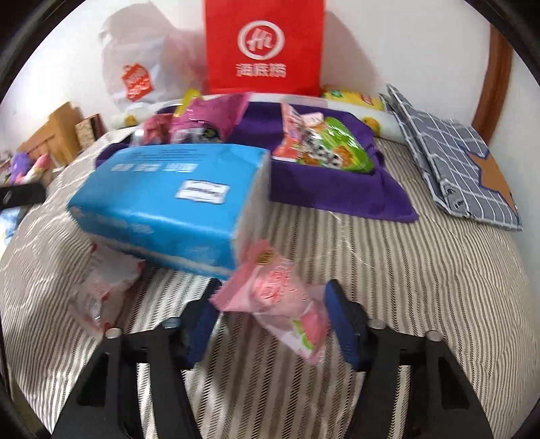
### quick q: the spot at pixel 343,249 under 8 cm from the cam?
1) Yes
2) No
2)

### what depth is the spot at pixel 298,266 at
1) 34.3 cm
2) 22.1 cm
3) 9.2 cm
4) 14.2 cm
4)

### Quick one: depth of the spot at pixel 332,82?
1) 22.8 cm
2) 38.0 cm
2)

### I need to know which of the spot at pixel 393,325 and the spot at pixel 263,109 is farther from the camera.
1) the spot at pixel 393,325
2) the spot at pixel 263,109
2)

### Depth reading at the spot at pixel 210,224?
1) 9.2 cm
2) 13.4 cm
1)

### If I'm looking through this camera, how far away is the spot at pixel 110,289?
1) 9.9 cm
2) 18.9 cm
1)

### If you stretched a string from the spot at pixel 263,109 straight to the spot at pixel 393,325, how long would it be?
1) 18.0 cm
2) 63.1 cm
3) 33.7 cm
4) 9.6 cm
3)

